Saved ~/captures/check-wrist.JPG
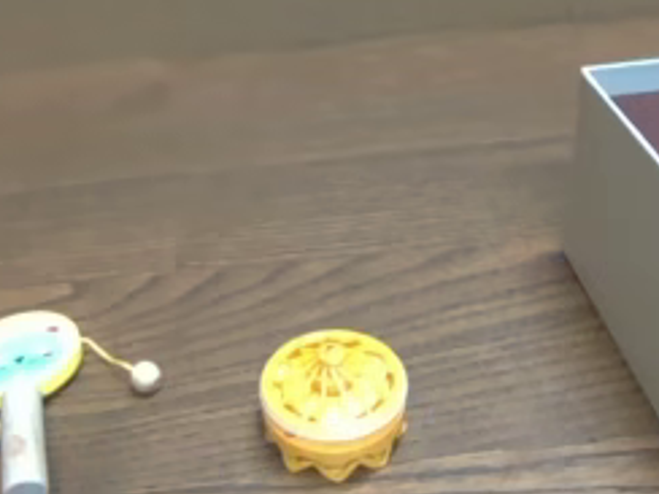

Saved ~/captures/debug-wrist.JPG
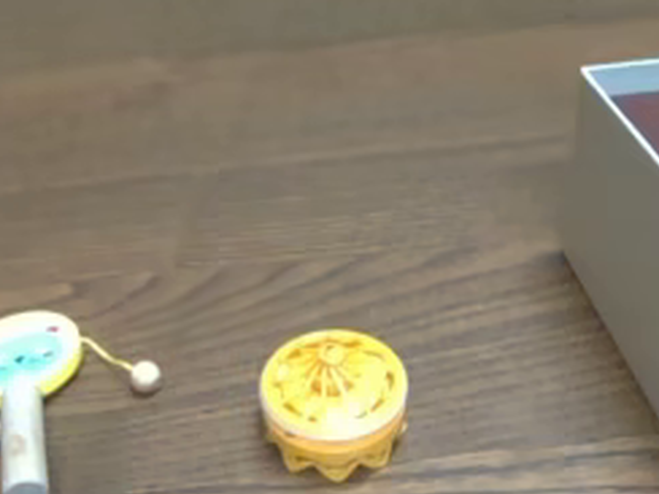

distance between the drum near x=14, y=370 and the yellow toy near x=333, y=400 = 13 centimetres
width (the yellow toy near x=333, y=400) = 5 centimetres
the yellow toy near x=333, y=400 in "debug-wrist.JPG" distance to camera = 30 centimetres
